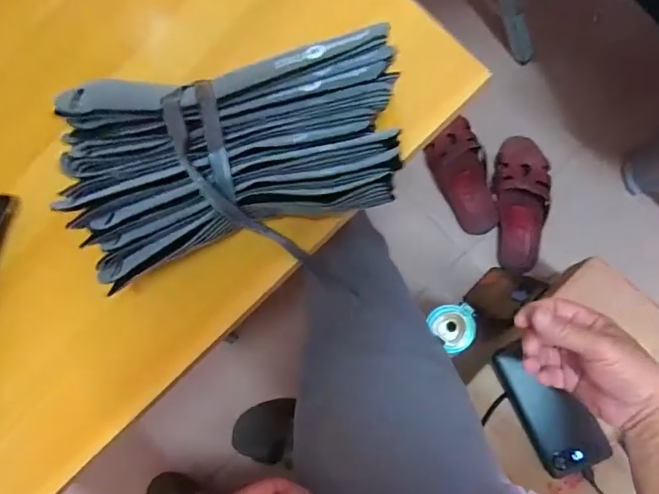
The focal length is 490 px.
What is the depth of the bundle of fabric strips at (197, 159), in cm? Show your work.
Edges: (52, 204), (397, 135)
Real span across the view ≈ 23.3 cm
Span in the image = √((397 − 52)² + (204 − 135)²) = 352 px
Distance from the camera = focal length × real span ÷ span in the image = 490 × 23.3 ÷ 352 = 32.4 cm
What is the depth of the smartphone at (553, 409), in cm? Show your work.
Edges: (512, 343), (584, 472)
Real span across the view ≈ 16.7 cm
Span in the image = √((584 − 512)² + (472 − 343)²) = 148 px
Distance from the camera = focal length × real span ÷ span in the image = 490 × 16.7 ÷ 148 = 55.3 cm
